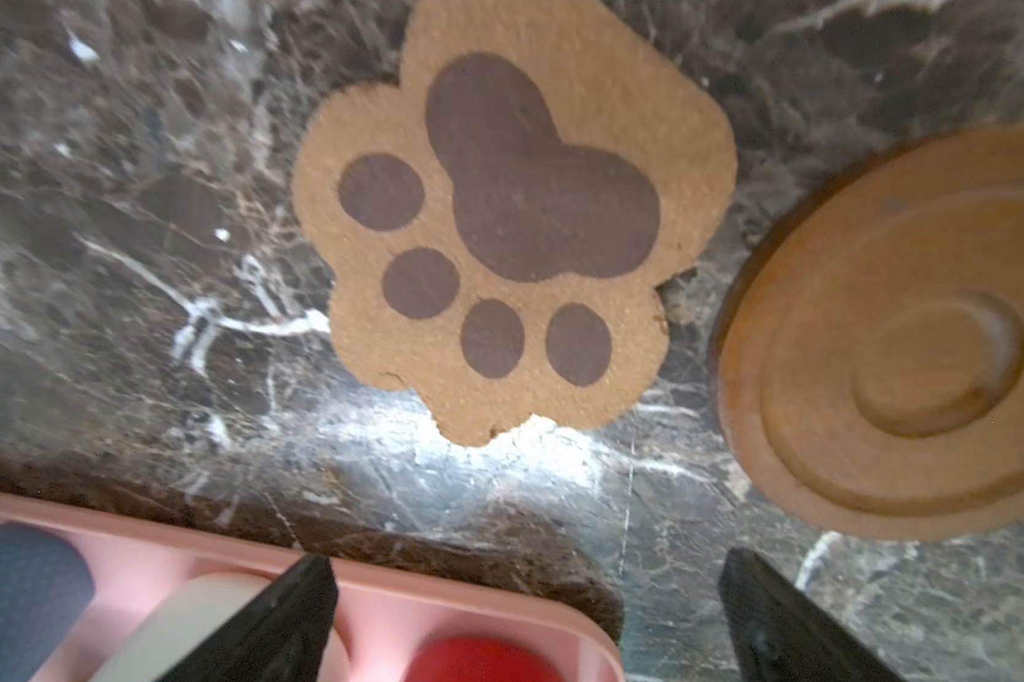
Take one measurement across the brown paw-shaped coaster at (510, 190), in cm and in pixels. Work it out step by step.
Actual span ≈ 12.1 cm
Edges: (367, 383), (653, 50)
Apparent span = √((653 - 367)² + (383 - 50)²) = 439 px
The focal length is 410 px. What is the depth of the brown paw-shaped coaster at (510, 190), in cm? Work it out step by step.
Depth = focal length · actual span / apparent span = 410 · 12.1 / 439 = 11.3 cm
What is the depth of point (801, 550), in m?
0.146
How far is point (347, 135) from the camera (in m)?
0.111
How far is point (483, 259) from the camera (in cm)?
11.8
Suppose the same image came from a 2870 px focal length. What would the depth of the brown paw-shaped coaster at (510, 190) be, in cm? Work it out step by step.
Depth = focal length · actual span / apparent span = 2870 · 12.1 / 439 = 79.1 cm
